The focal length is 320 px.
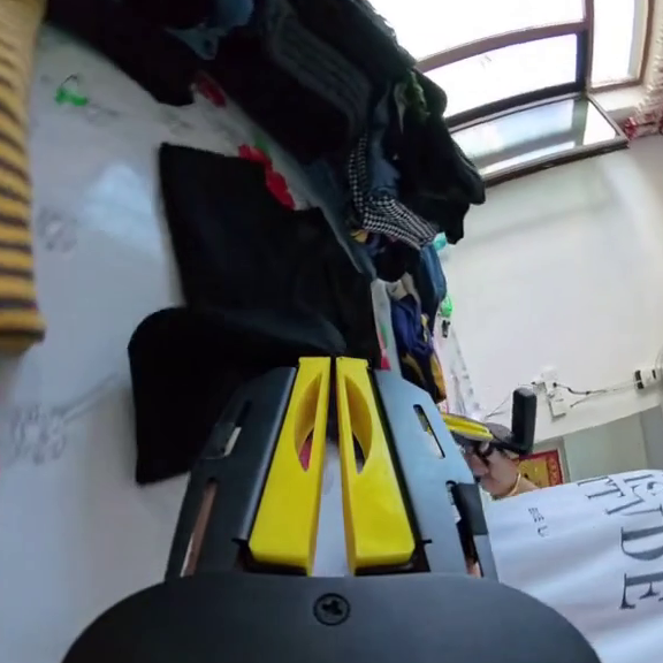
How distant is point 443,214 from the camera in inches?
29.34

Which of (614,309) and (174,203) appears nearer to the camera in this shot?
(174,203)

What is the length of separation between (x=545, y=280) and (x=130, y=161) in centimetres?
242.9

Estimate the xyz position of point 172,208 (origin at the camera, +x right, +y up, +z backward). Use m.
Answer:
(-0.167, 0.131, -0.306)

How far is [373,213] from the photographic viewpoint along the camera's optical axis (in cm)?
67.5

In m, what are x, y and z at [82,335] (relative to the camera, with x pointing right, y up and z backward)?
(-0.178, 0.000, -0.192)

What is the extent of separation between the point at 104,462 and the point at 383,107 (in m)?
0.724

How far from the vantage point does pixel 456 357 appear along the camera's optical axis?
2.190 m

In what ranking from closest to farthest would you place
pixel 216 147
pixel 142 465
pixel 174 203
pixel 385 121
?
pixel 142 465, pixel 174 203, pixel 216 147, pixel 385 121

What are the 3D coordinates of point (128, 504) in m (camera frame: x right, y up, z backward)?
(-0.140, -0.115, -0.175)

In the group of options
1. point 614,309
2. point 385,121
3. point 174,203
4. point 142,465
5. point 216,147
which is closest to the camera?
point 142,465

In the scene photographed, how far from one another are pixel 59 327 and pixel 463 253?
257.4cm

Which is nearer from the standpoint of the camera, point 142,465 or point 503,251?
point 142,465

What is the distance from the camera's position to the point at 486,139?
2.097 m

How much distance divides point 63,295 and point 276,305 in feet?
0.844

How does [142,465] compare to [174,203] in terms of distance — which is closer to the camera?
[142,465]

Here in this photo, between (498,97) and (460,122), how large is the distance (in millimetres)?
352

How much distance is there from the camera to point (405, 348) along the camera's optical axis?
0.890 metres

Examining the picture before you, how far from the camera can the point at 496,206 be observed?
2.216m

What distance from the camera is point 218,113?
18.08 inches

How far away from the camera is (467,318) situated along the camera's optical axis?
2.293 m

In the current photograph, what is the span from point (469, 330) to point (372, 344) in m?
1.889

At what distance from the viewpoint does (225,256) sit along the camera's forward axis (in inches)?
13.52
